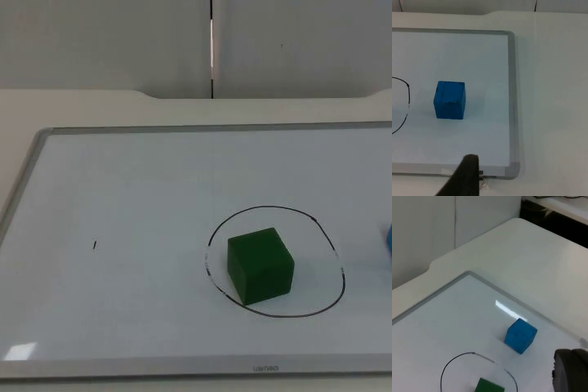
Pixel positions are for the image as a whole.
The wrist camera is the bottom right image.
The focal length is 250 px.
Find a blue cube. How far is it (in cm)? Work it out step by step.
Position in the image: (520, 335)
Opposite edges: (511, 347), (528, 323)
Size in the image = sqrt((528 - 511)^2 + (347 - 323)^2) = 29 px
Actual size ≈ 6.9 cm
Depth = focal length * actual size / size in the image = 250 * 6.9 / 29 = 59.5 cm
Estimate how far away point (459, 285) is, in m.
0.72
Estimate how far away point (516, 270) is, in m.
0.81
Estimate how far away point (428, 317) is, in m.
0.62
